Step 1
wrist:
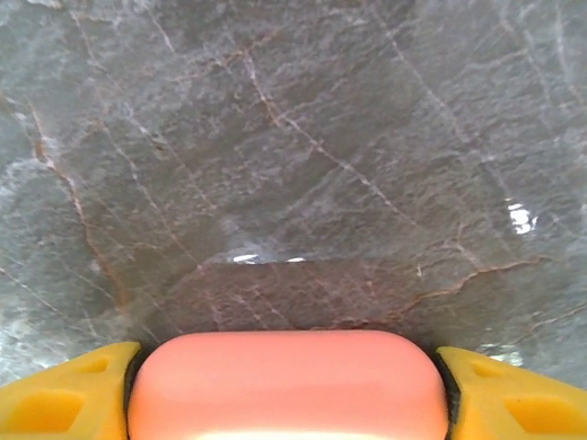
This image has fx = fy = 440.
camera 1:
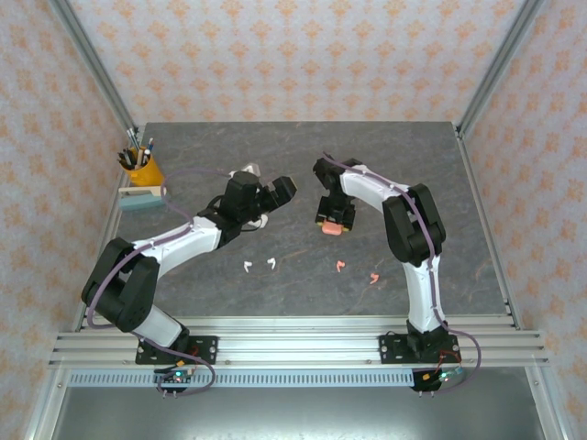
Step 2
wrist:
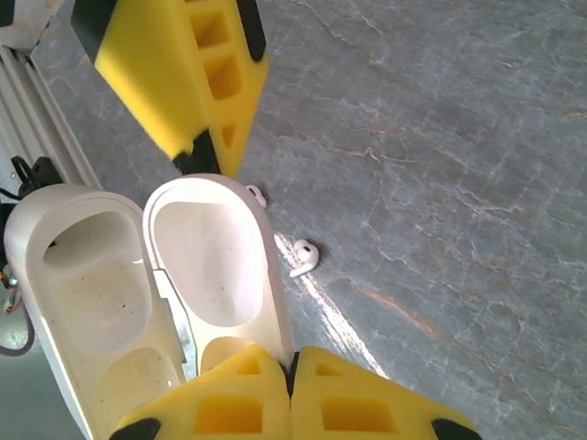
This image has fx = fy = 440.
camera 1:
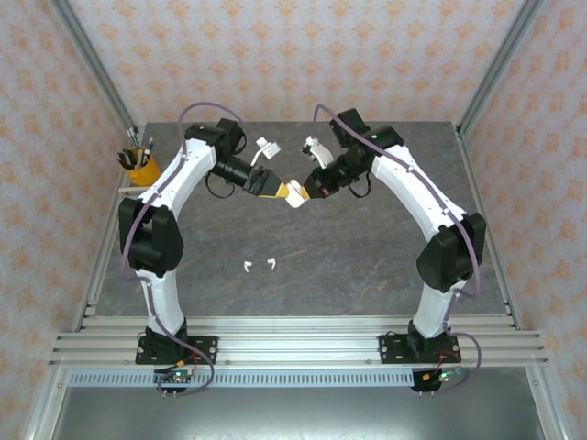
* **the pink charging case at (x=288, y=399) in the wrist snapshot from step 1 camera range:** 0.073 m
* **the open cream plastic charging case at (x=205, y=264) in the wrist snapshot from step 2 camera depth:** 0.097 m
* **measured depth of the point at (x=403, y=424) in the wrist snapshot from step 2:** 0.063 m
